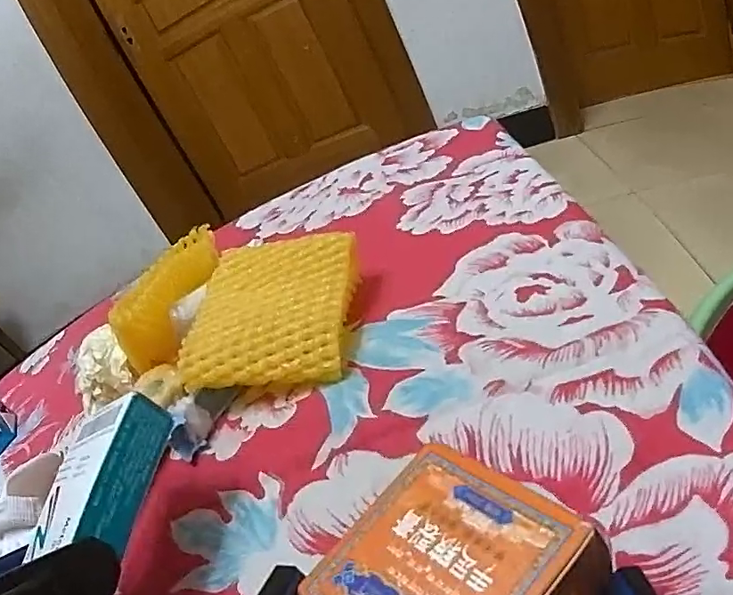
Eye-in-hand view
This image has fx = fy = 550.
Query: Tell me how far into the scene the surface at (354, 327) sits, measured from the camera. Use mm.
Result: 251 mm
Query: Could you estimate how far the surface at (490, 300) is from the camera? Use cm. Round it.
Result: 22 cm
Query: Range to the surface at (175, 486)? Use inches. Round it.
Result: 9 in
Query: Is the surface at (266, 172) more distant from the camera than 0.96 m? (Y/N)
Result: Y
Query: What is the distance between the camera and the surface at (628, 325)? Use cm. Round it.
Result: 18 cm
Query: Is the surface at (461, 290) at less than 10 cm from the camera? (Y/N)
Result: N
